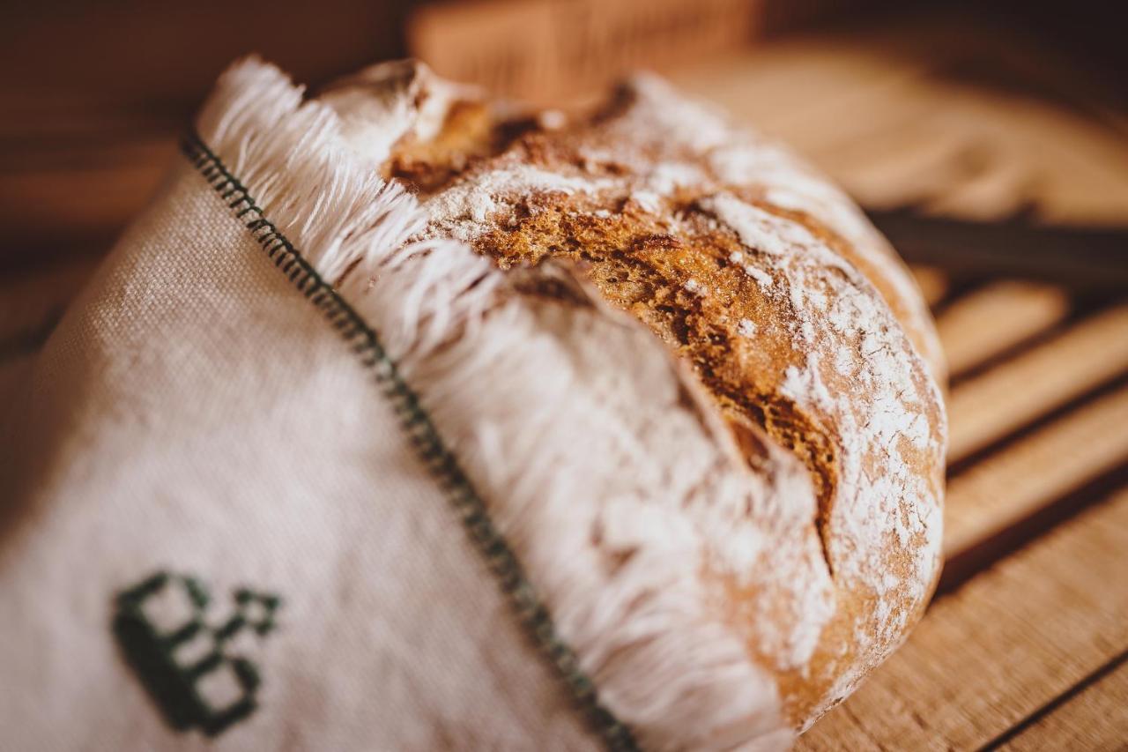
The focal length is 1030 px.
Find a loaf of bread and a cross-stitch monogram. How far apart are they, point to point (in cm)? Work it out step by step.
Loaf of bread: pixel (726, 320), depth ~ 26.2 cm
Cross-stitch monogram: pixel (193, 650), depth ~ 21.7 cm
Gap in the image plane ~ 14.0 cm
Depth gap = 26.2 - 21.7 = 4.5 cm
Total distance = sqrt(gap in the image plane**2 + depth gap**2) = sqrt(14.0**2 + 4.5**2) = 14.7 cm
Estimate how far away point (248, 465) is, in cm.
22.2
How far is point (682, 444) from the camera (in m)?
0.228
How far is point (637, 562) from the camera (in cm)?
22.0
